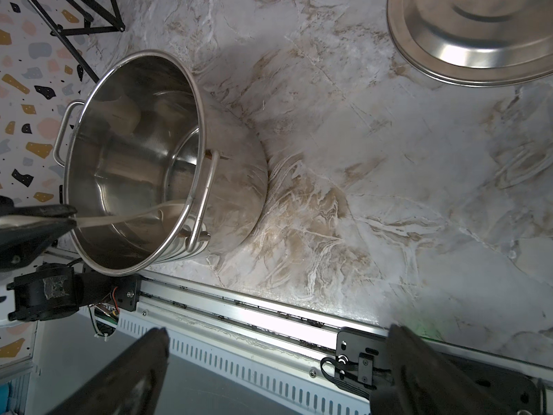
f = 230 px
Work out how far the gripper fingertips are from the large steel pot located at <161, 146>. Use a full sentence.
The gap from the gripper tips to the large steel pot located at <161, 146> is around 445 mm.
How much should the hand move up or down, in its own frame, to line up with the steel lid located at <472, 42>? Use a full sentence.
The TCP, moving up or down in the gripper's frame to center on the steel lid located at <472, 42>, needs to go 128 mm up.
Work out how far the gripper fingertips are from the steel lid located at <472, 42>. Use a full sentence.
The gap from the gripper tips to the steel lid located at <472, 42> is around 380 mm.
